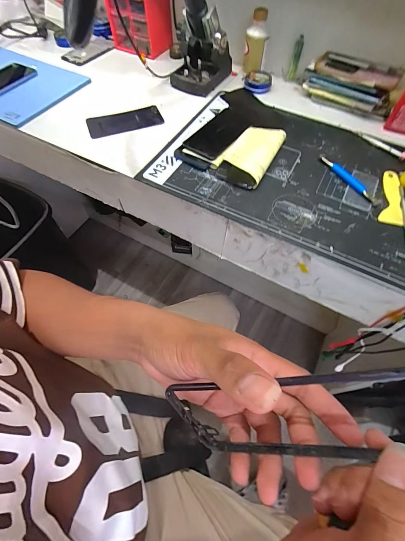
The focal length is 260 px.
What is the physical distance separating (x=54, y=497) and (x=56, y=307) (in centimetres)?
16.1

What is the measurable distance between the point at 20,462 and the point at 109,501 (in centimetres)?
12.1

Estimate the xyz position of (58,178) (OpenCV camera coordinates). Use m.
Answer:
(-0.323, -0.207, 0.598)

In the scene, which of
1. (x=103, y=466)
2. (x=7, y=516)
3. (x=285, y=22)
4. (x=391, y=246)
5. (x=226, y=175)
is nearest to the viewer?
(x=7, y=516)

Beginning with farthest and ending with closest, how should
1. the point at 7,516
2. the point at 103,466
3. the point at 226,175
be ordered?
1. the point at 226,175
2. the point at 103,466
3. the point at 7,516

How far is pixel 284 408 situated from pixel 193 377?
8.2cm

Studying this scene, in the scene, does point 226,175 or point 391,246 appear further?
point 226,175

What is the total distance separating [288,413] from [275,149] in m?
0.442

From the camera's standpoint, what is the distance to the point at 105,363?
468mm

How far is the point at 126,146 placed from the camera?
555 millimetres

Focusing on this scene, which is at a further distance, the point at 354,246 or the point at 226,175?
the point at 226,175

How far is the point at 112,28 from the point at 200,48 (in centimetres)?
22.2

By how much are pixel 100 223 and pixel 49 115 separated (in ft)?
2.567

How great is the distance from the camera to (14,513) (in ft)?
0.563

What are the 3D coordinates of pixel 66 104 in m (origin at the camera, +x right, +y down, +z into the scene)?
(-0.284, -0.347, 0.557)

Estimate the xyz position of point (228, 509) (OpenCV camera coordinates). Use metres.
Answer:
(0.042, 0.383, 0.423)

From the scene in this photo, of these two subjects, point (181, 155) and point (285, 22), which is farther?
point (285, 22)

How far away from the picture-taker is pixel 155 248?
1.281 m

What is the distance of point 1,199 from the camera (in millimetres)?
699

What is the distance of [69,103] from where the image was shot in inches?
21.74

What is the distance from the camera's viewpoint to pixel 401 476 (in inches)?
5.35

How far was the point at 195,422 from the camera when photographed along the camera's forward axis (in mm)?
202

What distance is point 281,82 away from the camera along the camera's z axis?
623mm
